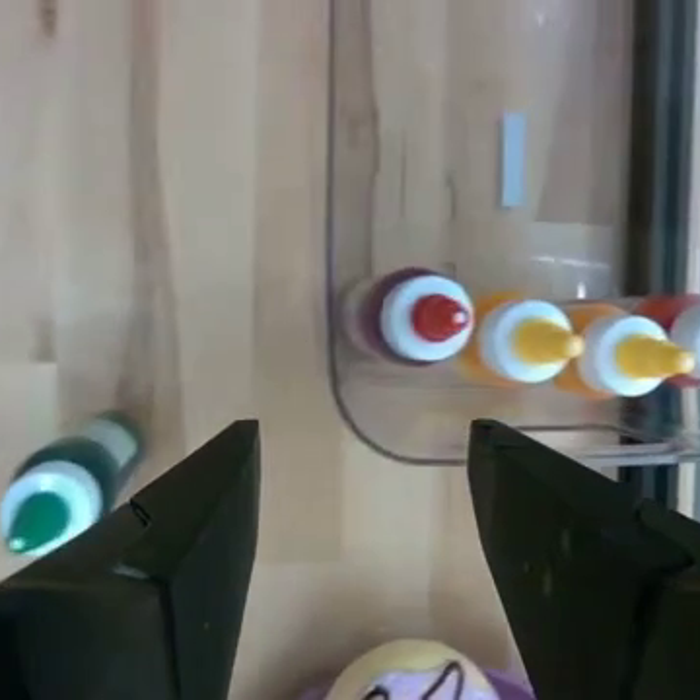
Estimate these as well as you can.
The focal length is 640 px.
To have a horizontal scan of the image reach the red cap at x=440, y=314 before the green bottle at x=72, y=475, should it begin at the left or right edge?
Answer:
right
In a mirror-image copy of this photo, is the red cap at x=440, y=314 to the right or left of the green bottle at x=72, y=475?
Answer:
left
